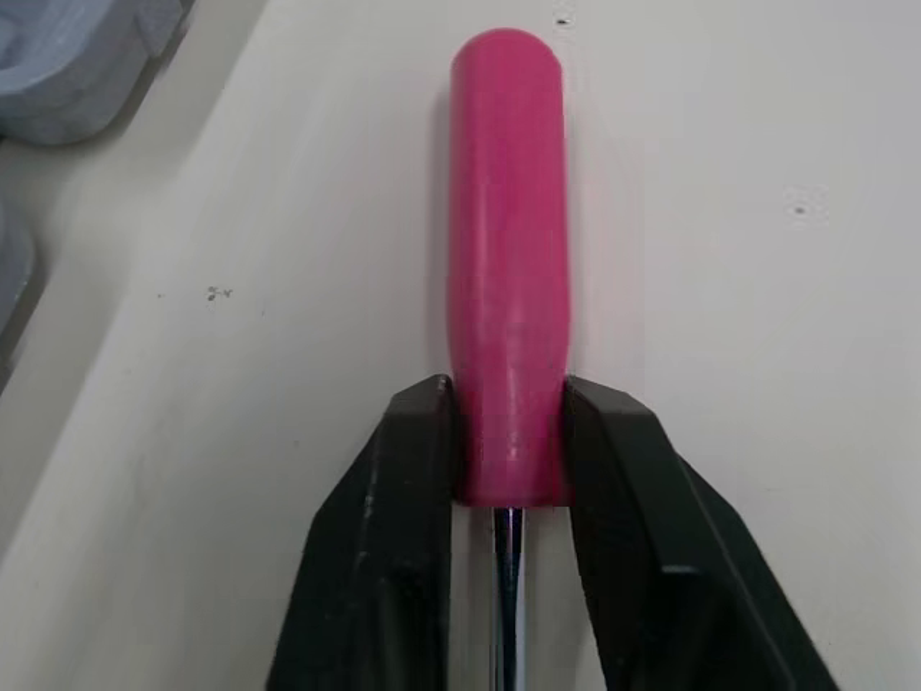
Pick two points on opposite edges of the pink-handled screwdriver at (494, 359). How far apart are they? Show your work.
Physical size ≈ 1.9 cm
Opposite edges: (452, 359), (564, 359)
Size in pixels = 564 - 452 = 112 px
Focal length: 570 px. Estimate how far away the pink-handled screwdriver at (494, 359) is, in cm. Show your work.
Depth = focal length · physical size / size in pixels = 570 · 1.9 / 112 = 9.7 cm
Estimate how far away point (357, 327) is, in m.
0.104
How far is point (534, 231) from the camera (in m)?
0.097
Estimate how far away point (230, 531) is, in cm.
9.3
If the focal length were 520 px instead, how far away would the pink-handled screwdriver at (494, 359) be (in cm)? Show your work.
Depth = focal length · physical size / size in pixels = 520 · 1.9 / 112 = 8.8 cm
